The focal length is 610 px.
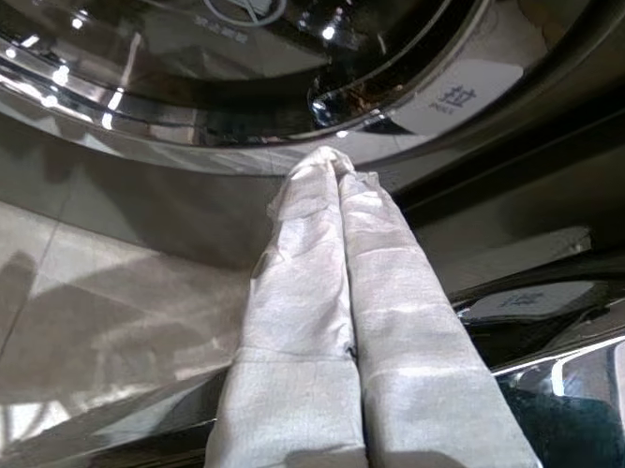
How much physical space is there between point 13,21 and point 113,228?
40.5 centimetres

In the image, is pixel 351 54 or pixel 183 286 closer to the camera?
pixel 351 54

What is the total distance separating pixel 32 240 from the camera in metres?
0.826

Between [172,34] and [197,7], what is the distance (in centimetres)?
3.9

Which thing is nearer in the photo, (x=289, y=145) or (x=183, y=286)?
(x=289, y=145)

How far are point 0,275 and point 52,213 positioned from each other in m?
0.108

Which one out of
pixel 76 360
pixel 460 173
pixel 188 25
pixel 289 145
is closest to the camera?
pixel 188 25

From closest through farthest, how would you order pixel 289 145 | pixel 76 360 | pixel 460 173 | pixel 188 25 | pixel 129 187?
pixel 188 25, pixel 289 145, pixel 460 173, pixel 129 187, pixel 76 360

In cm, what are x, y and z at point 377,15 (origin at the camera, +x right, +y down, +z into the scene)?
(4.0, -13.8, 38.1)

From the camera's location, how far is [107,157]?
1.993ft

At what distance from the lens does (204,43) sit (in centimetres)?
43.6

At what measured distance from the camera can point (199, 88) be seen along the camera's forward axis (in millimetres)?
493

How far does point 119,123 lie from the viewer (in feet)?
1.722

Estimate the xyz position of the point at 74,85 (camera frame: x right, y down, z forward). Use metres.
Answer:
(-0.205, -0.128, 0.509)

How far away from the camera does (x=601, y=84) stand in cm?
42.2

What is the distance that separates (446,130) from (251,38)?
162mm

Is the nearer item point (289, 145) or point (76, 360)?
point (289, 145)

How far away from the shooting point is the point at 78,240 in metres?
0.855

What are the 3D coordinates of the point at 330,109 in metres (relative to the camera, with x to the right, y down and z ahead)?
(0.013, -0.098, 0.477)

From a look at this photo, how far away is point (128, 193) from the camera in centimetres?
69.4

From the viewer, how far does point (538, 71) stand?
39.5cm

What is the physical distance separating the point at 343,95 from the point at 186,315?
536mm

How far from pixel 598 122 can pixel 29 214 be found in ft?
2.313
